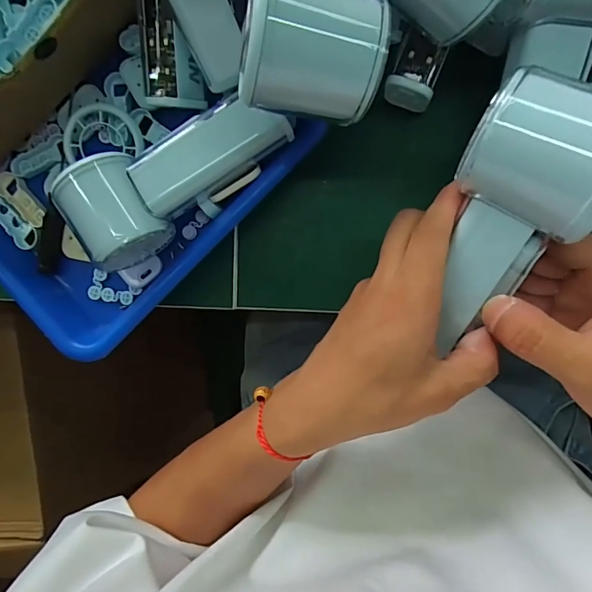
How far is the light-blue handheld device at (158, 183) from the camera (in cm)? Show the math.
Edges: (84, 250), (288, 119)
True size ≈ 15.9 cm
Size in the image = sqrt((288 - 84)^2 + (250 - 119)^2) = 242 px
Focal length ≈ 430 px
Distance from the camera = focal length * true size / size in the image = 430 * 15.9 / 242 = 28.3 cm
